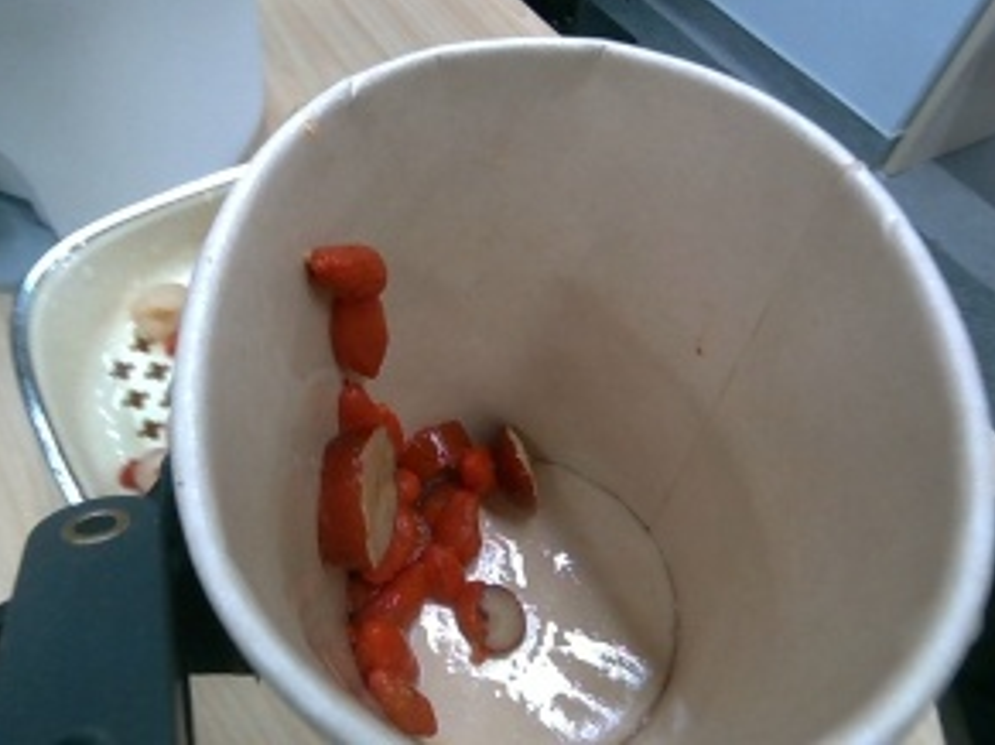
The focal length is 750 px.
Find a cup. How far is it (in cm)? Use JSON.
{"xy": [699, 268], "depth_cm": 10.8}
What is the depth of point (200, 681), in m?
0.273
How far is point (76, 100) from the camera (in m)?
0.330
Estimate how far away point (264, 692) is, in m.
0.273
